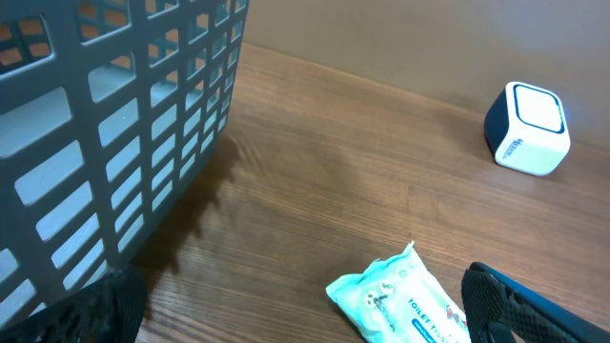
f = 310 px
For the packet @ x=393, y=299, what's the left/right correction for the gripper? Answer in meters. right by 0.063 m
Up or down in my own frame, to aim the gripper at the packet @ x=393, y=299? down
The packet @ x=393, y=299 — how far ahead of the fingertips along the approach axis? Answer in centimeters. 8.7 cm
